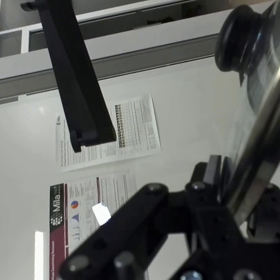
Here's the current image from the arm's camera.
Prompt: How far off is the point at column 36, row 133 from whoever took this picture? [meters]
Response: 2.96

Prompt: need distance the point at column 98, row 160 to the point at column 189, row 199
[meters]
Response: 2.57

Prompt: Depth of the point at column 98, row 160 from the viewer? [meters]
Response: 2.65

